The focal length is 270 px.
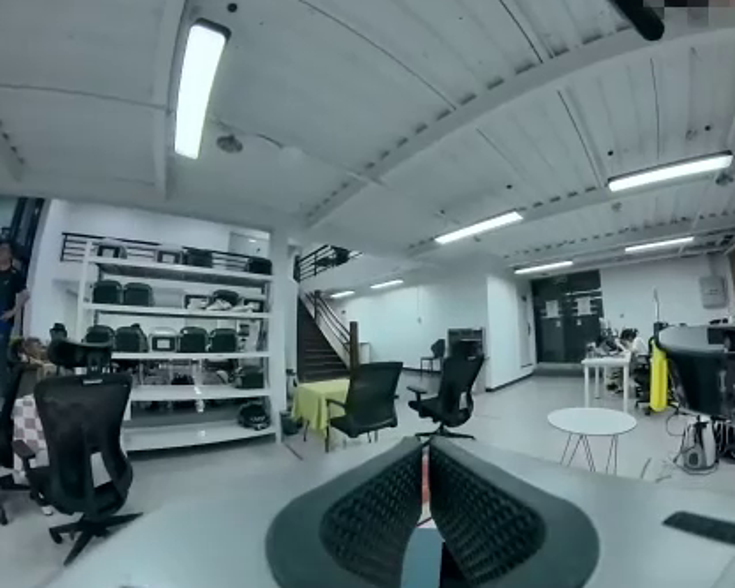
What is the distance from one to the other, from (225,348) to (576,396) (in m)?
5.254

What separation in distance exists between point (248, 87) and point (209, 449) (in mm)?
3323

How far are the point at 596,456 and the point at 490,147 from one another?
122.78 inches

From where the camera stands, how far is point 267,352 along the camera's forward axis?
3.095m

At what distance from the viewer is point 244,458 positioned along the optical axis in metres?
2.362

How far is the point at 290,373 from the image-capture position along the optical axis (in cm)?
395.2

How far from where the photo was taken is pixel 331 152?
246.7 cm

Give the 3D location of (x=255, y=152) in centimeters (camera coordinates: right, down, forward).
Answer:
(-112.3, -136.1, 243.1)

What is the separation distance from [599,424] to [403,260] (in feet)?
13.620

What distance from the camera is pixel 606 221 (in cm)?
314.4

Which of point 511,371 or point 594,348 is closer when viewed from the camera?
point 594,348

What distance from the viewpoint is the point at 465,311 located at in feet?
16.704

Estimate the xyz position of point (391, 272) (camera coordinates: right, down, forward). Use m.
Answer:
(0.478, -0.435, 5.442)

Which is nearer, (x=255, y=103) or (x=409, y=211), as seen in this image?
(x=255, y=103)

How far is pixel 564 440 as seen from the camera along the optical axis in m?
2.149

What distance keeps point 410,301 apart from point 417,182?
131.64 inches

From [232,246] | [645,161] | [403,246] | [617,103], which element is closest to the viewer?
[617,103]

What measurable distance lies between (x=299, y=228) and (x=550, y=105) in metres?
3.293

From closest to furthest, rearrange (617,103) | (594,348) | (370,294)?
(617,103) → (594,348) → (370,294)

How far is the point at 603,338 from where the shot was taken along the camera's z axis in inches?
129.88

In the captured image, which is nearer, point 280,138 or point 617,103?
point 617,103

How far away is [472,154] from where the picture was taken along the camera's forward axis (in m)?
2.320

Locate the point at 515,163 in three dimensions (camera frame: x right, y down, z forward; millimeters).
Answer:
(1471, -1391, 2342)
